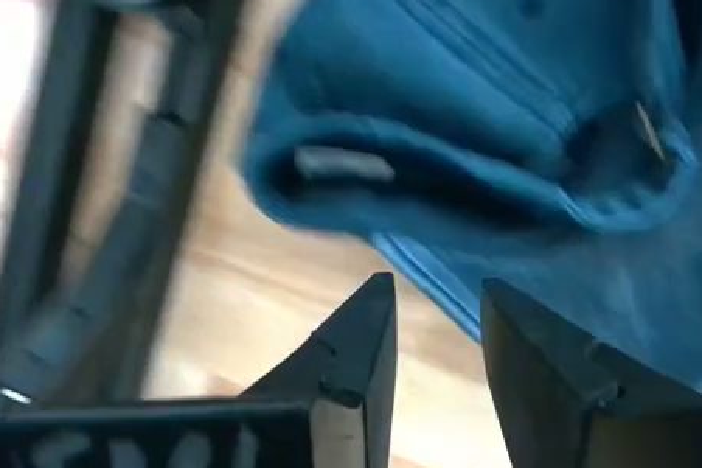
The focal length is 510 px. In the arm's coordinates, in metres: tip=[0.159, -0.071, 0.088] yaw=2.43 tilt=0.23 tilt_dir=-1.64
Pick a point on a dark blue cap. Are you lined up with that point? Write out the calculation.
Dark blue cap: pixel (549, 112)
Where the gripper would land: (454, 233)
Error right in the picture ≈ 0.033 m
Error up in the picture ≈ 0.042 m
Picture right, in the arm's axes = (cos(yaw), sin(yaw)) = (cos(2.43), sin(2.43)) = (-0.757, 0.653)
Picture up, in the arm's axes = (-sin(yaw), cos(yaw)) = (-0.653, -0.757)
Move = error right · picture right + error up · picture up = 0.033 · (-0.757, 0.653) + 0.042 · (-0.653, -0.757) = (-0.052, -0.010) m
Goal = tip + move = (0.159, -0.071) + (-0.052, -0.010) = (0.107, -0.081) m
Length of the move = √((-0.052)² + (-0.010)²) = 0.053 m
Lined up (within 0.02 m)? 0.053 ≥ 0.02, so no
